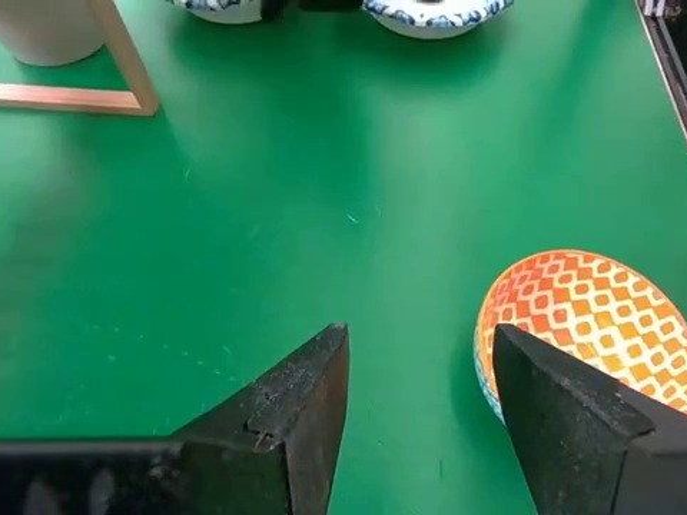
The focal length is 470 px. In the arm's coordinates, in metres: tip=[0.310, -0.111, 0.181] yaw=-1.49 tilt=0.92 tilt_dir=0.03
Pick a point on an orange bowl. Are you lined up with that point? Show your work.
Orange bowl: pixel (568, 293)
Spot straight below the gripper: (379, 469)
Gap right in the picture ≈ 0.112 m
Gap up in the picture ≈ 0.092 m
Picture right, in the arm's axes = (cos(yaw), sin(yaw)) = (cos(-1.49), sin(-1.49)) = (0.081, -0.997)
Picture up, in the arm's axes = (-sin(yaw), cos(yaw)) = (0.997, 0.081)
Move = gap right × picture right + gap up × picture up = 0.112 × (0.081, -0.997) + 0.092 × (0.997, 0.081) = (0.101, -0.104) m
Target = tip + move = (0.310, -0.111) + (0.101, -0.104) = (0.411, -0.215) m
Length of the move = √(0.101² + (-0.104)²) = 0.145 m
Lined up (within 0.02 m)? 0.145 ≥ 0.02, so no
